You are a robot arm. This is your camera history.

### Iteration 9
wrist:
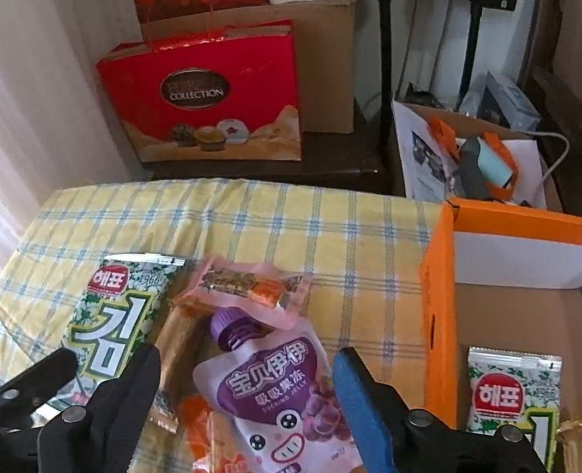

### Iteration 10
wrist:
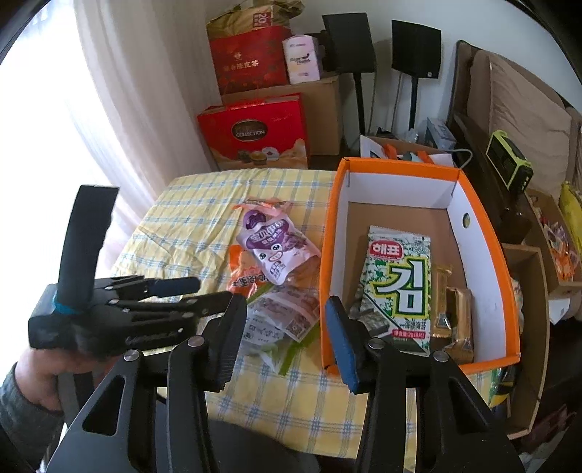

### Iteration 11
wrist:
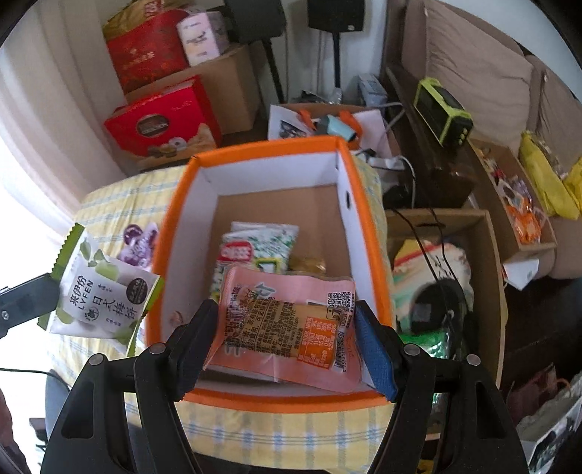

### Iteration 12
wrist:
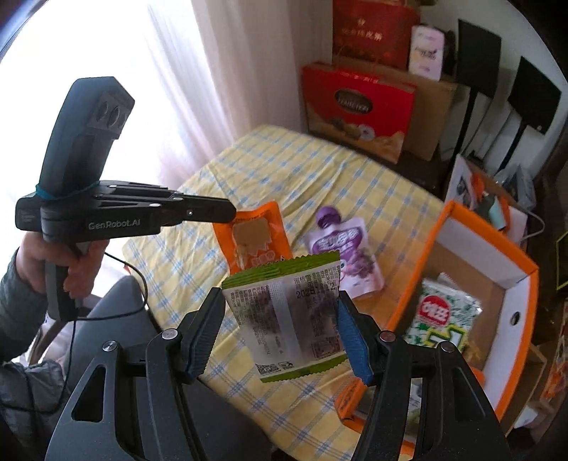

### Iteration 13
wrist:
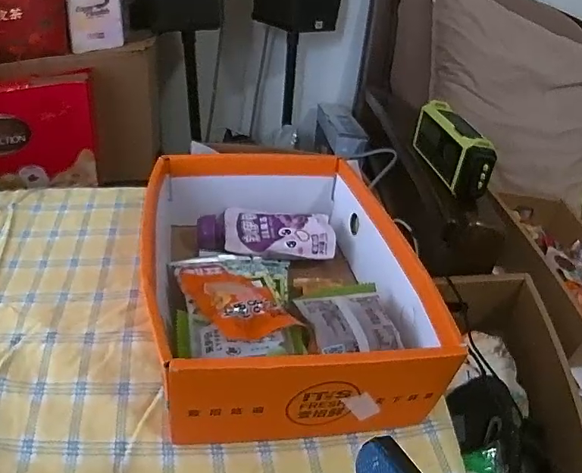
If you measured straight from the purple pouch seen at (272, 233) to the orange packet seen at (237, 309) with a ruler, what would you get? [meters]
About 0.135 metres.
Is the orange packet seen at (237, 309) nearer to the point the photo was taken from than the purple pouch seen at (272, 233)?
Yep.
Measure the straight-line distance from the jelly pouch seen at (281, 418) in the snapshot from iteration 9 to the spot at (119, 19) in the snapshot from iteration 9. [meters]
About 0.624 metres.
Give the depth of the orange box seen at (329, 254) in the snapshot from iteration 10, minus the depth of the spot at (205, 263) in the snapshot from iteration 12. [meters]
-0.114 metres.
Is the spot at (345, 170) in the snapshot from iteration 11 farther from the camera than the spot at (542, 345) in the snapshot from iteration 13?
Nope.
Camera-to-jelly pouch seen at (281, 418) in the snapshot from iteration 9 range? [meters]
About 0.151 metres.
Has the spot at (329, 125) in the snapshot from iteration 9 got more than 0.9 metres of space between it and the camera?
Nope.
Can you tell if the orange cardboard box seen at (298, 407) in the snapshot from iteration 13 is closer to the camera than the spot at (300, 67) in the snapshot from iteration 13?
Yep.
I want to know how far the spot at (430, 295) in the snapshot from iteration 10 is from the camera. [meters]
About 0.178 metres.
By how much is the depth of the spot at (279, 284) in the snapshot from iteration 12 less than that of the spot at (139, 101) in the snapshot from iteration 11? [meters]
0.346 metres.
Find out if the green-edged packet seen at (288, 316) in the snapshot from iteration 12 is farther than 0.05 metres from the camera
Yep.
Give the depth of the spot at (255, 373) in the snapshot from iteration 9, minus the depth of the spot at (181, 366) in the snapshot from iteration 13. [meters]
-0.039 metres.
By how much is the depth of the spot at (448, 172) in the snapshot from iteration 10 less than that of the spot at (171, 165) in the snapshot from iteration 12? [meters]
0.243 metres.
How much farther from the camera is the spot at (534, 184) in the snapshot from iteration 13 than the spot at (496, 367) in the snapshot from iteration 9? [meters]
0.766 metres.
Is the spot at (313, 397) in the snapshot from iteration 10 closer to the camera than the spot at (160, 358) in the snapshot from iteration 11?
Nope.
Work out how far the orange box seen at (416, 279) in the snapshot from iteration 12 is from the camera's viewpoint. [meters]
About 0.157 metres.
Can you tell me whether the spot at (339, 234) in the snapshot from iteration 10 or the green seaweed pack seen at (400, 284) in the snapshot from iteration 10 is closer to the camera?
The green seaweed pack seen at (400, 284) in the snapshot from iteration 10.
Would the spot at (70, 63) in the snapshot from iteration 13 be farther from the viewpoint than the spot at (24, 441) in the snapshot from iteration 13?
Yep.
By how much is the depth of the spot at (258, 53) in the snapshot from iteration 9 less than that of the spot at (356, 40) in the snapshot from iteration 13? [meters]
0.727 metres.
